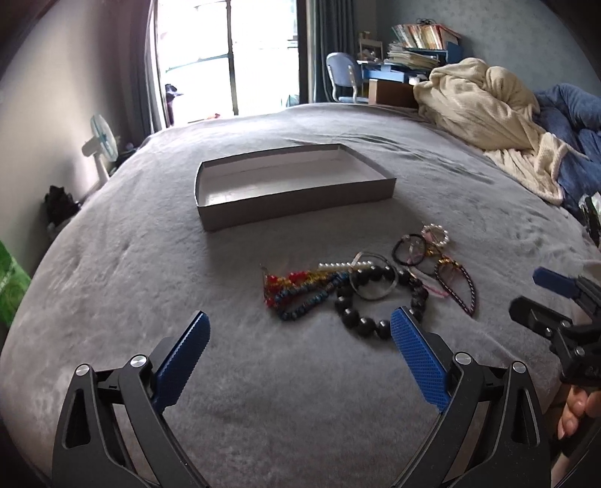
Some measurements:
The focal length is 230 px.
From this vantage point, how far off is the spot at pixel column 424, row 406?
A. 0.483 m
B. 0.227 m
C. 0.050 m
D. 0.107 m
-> D
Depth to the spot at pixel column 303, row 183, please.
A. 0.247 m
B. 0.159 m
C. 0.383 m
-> C
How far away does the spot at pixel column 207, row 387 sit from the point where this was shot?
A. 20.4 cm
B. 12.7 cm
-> B
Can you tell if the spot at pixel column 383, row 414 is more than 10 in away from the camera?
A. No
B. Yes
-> A
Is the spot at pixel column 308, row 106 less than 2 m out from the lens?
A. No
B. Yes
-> B
